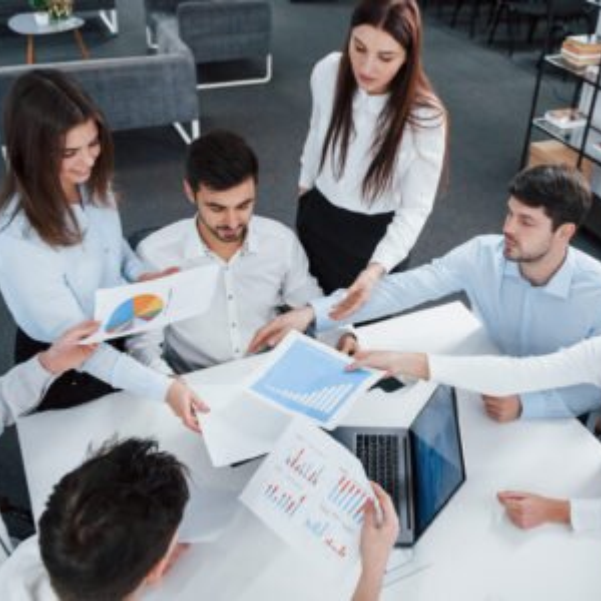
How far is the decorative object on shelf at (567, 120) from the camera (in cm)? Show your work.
Endpoints: (545, 121), (584, 117)
Real span ~ 23.2 cm
Apparent span = sqrt((584 - 545)**2 + (121 - 117)**2) = 39 px
Focal length ~ 710 px
Depth = focal length * real span / apparent span = 710 * 23.2 / 39 = 422.4 cm
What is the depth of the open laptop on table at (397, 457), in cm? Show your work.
Endpoints: (340, 426), (412, 546)
Real span ~ 31.2 cm
Apparent span = sqrt((412 - 340)**2 + (546 - 426)**2) = 140 px
Depth = focal length * real span / apparent span = 710 * 31.2 / 140 = 158.2 cm
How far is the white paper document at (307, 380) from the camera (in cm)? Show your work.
Endpoints: (274, 348), (363, 393)
Real span ~ 23.2 cm
Apparent span = sqrt((363 - 274)**2 + (393 - 348)**2) = 100 px
Depth = focal length * real span / apparent span = 710 * 23.2 / 100 = 164.7 cm
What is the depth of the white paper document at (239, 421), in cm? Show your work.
Endpoints: (198, 418), (292, 418)
Real span ~ 22.0 cm
Apparent span = 292 - 198 = 94 px
Depth = focal length * real span / apparent span = 710 * 22.0 / 94 = 166.2 cm
